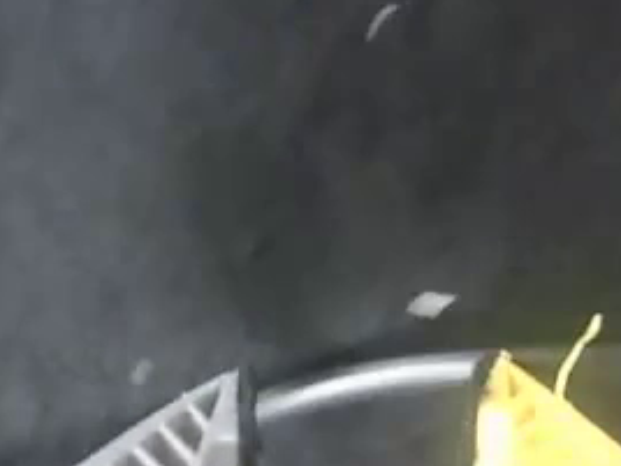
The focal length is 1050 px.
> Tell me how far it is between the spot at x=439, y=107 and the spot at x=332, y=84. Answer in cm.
1.3 centimeters
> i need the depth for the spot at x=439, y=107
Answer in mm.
129 millimeters
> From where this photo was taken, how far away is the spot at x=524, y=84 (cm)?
12.7 centimeters
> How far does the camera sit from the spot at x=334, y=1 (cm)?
12.6 centimeters
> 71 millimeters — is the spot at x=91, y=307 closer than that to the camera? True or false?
false
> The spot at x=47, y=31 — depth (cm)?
12.8 centimeters
